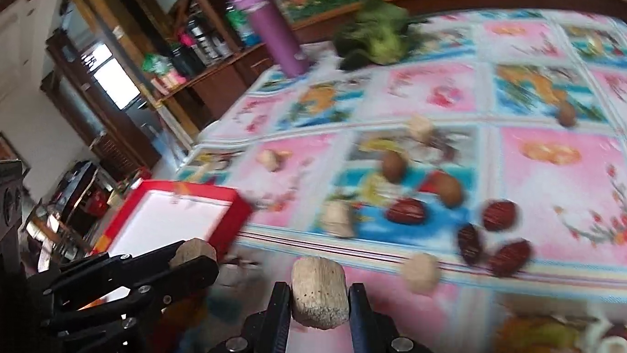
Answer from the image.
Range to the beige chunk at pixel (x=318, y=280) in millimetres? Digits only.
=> 114
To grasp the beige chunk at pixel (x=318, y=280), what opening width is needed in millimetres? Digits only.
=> 22
